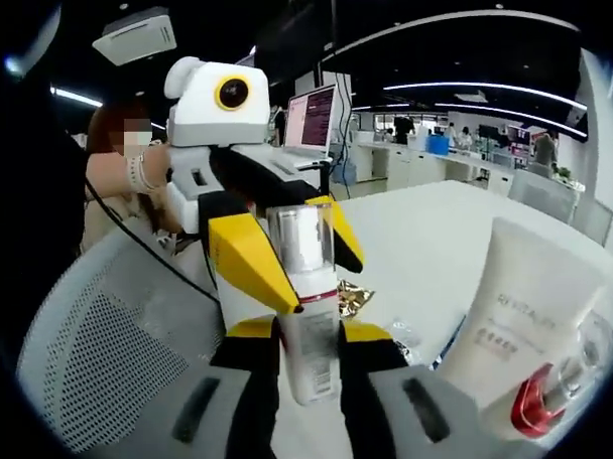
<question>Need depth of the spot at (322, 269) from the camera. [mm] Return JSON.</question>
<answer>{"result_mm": 96}</answer>
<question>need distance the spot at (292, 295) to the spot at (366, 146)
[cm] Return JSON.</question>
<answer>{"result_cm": 362.8}</answer>
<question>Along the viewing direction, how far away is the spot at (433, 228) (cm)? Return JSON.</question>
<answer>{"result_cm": 44.3}</answer>
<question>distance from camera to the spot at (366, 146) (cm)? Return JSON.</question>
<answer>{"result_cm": 326.3}</answer>
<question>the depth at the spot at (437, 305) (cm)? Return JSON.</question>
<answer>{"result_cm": 23.8}</answer>
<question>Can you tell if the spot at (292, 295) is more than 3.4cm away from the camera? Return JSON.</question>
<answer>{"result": true}</answer>
